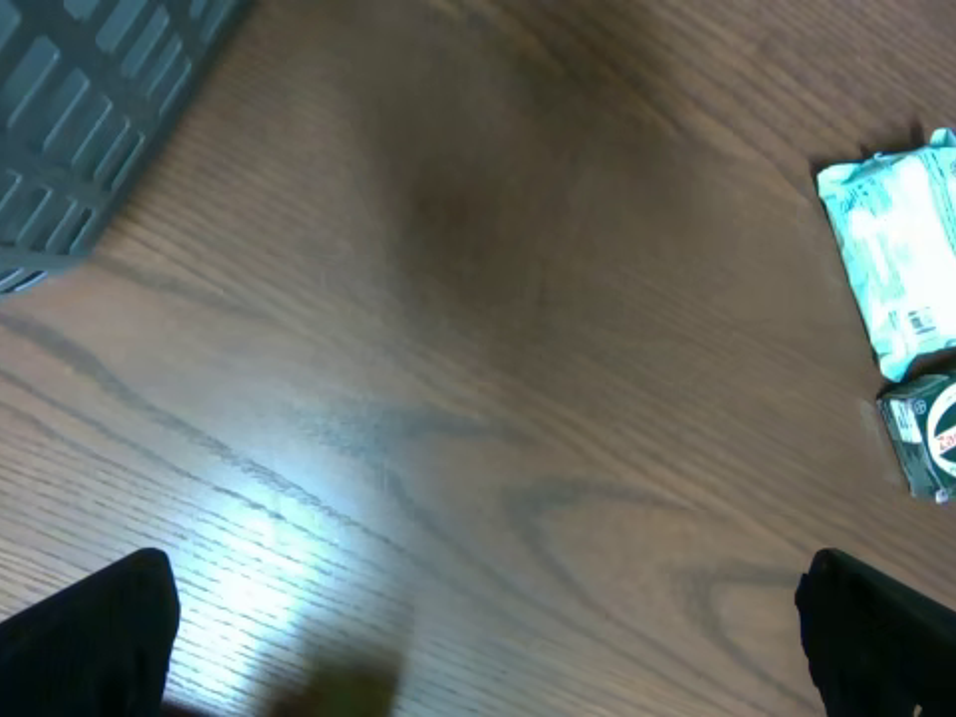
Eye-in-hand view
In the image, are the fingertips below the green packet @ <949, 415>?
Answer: Yes.
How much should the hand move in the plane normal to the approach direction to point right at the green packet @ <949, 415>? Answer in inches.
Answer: Right 10.1 inches, down 4.3 inches.
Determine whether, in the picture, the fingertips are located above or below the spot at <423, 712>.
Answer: Above.
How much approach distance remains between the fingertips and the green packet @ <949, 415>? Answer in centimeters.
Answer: 23.3 centimeters.
